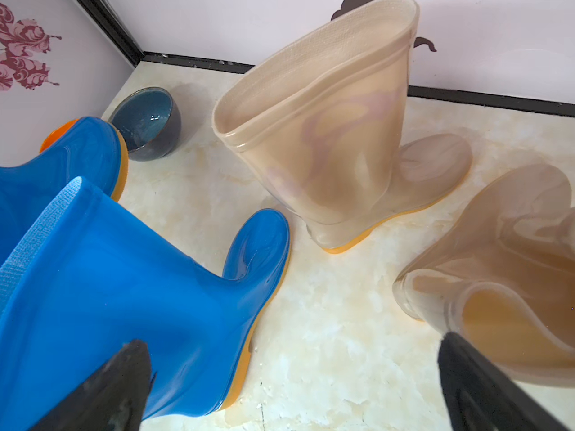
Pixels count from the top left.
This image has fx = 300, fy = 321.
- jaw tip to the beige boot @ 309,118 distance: 16.2 cm
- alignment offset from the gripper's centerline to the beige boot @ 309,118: 1.0 cm to the right; 2.7 cm up
